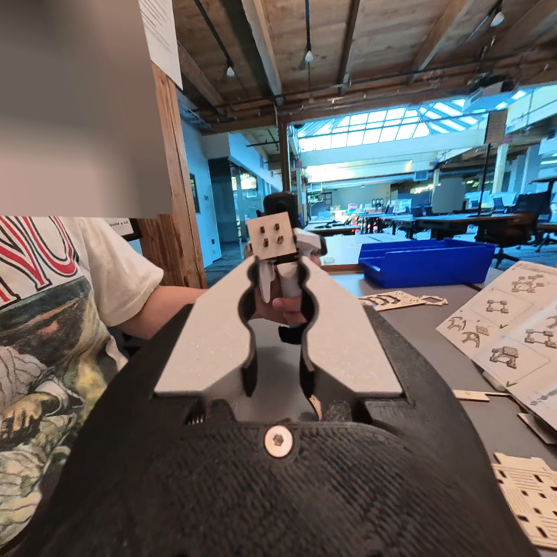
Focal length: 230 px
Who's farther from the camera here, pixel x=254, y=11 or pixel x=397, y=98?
Pixel x=397, y=98
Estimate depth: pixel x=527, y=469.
19 cm
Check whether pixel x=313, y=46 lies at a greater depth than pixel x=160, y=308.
Yep
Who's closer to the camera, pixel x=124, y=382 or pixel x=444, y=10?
Pixel x=124, y=382
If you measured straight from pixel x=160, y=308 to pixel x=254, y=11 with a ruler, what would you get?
379 cm
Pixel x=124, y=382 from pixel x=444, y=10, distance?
517 cm
